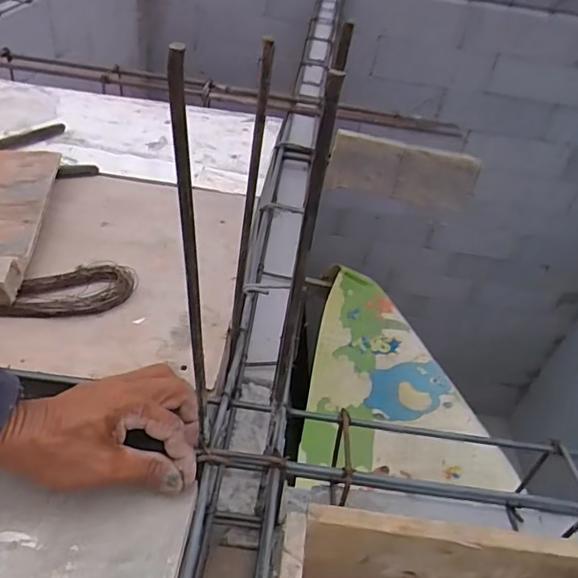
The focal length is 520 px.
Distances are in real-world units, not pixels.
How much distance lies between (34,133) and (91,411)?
57.3 cm

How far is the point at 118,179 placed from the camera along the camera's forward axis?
29.21 inches

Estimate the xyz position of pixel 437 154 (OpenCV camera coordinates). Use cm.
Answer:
(27.1, -24.6, 94.9)

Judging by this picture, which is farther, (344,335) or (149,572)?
(344,335)

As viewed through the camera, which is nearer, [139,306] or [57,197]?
[139,306]

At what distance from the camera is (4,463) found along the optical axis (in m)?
0.353

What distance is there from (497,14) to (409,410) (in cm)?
167.5

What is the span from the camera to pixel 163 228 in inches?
26.08

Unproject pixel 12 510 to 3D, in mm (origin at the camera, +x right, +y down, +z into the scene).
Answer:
(-208, 166, 391)

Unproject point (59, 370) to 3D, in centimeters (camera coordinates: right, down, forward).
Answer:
(-21.2, 7.5, 48.1)

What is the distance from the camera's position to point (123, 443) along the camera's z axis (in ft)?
1.282

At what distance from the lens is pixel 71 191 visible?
2.254ft

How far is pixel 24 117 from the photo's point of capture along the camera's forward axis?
0.861m

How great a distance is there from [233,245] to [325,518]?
0.341 meters

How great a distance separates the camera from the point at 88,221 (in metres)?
0.658

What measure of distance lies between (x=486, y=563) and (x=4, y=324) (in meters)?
0.498

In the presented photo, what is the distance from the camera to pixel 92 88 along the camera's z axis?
37.86 inches

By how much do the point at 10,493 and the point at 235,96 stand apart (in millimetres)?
755

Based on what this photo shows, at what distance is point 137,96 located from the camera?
0.960 meters

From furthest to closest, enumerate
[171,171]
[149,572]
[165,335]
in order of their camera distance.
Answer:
[171,171]
[165,335]
[149,572]

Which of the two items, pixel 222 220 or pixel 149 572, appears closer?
pixel 149 572

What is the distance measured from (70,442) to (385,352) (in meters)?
2.276

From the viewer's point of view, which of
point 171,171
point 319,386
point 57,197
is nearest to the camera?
point 57,197
